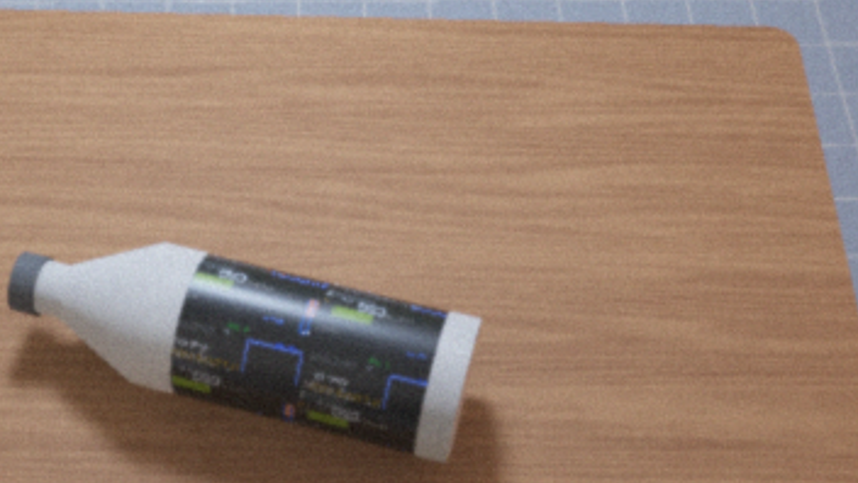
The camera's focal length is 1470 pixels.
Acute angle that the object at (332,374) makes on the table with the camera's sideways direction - 13 deg
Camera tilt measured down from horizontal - 52 deg
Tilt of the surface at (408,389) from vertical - 49 deg
